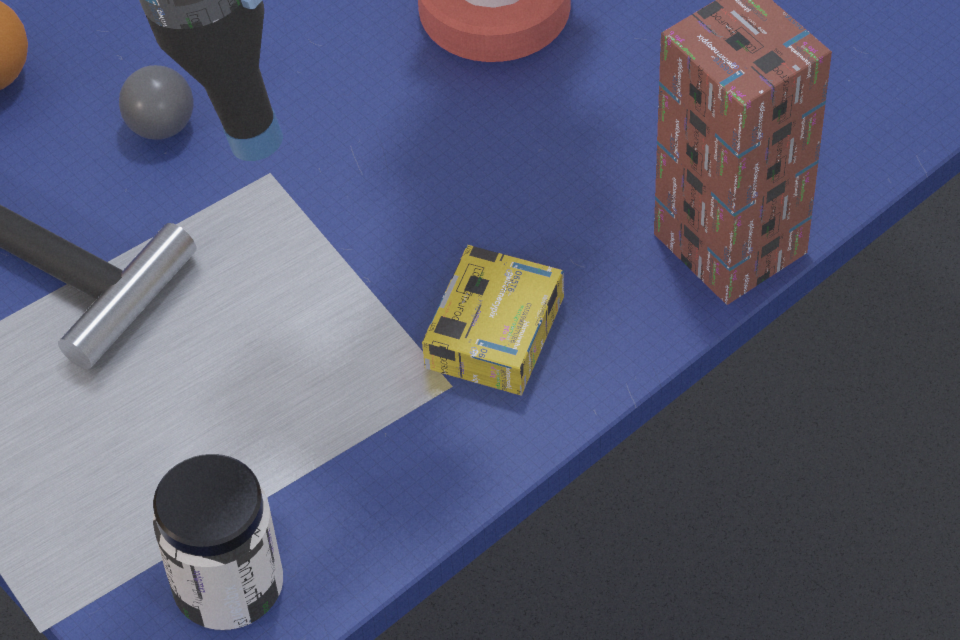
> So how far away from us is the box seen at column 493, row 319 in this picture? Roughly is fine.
around 1.5 m
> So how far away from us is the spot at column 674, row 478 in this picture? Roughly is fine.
around 2.2 m
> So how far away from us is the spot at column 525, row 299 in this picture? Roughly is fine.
around 1.5 m
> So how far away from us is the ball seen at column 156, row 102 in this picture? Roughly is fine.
around 1.6 m
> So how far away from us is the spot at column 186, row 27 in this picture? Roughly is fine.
around 1.2 m
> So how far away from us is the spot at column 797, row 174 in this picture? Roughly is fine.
around 1.5 m
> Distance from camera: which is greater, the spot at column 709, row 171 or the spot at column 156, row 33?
the spot at column 709, row 171
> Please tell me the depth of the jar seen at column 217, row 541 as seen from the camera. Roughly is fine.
around 1.3 m
